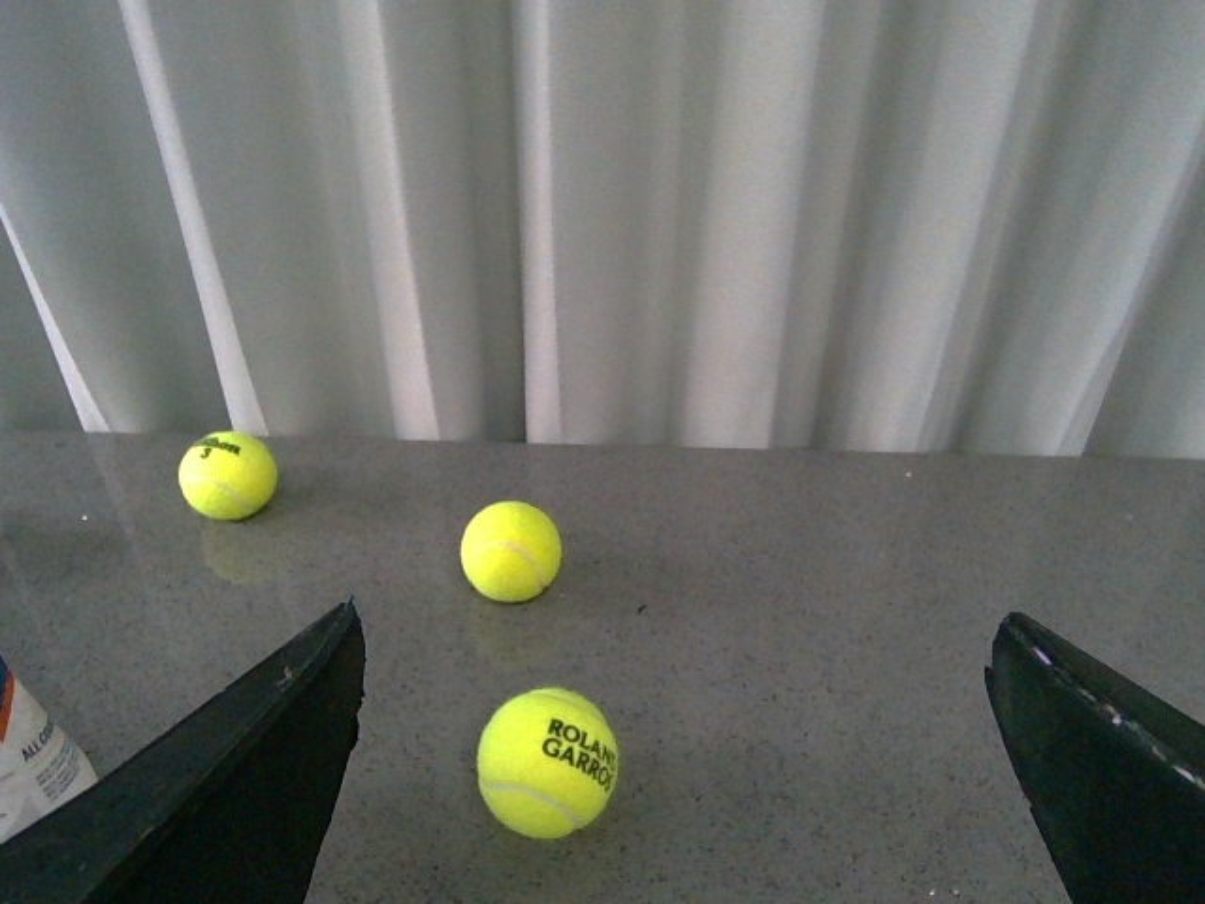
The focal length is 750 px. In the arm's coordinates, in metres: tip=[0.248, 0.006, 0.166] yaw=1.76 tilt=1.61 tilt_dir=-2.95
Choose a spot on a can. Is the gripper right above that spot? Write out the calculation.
Can: pixel (29, 756)
Going straight down, the gripper lands: below the image
Offset right in the image ≈ -0.250 m
Offset up in the image ≈ 0.136 m
Image right, in the arm's axes = (cos(yaw), sin(yaw)) = (cos(1.76), sin(1.76)) = (-0.188, 0.982)
Image up, in the arm's axes = (-sin(yaw), cos(yaw)) = (-0.982, -0.188)
Move = offset right * image right + offset up * image up = -0.250 * (-0.188, 0.982) + 0.136 * (-0.982, -0.188) = (-0.087, -0.271) m
Goal = tip + move = (0.248, 0.006) + (-0.087, -0.271) = (0.161, -0.265) m
Length of the move = sqrt((-0.087)^2 + (-0.271)^2) = 0.285 m
Lined up (within 0.02 m)? 0.285 >= 0.02, so no
